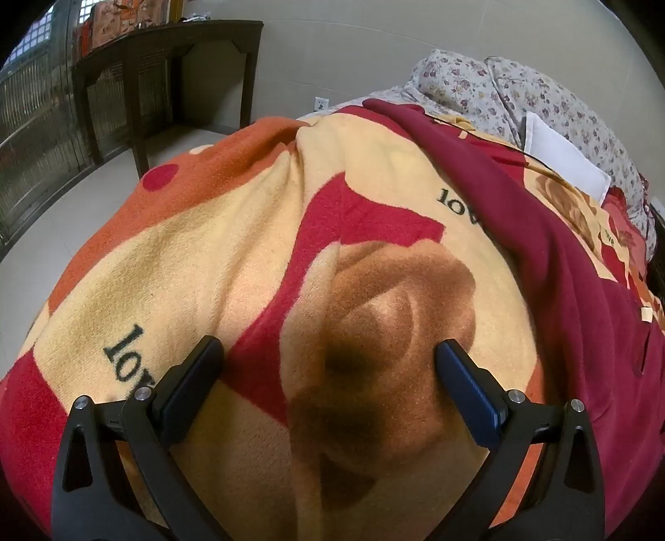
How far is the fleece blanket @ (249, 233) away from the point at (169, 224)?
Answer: 47 mm
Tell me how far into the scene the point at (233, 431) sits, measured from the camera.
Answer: 73 mm
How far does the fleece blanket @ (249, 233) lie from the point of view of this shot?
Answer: 116 mm
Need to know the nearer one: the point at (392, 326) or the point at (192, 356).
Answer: the point at (192, 356)
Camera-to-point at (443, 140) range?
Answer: 204 mm
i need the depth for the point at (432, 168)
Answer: 198 mm
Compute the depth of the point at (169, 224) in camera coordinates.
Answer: 113 mm
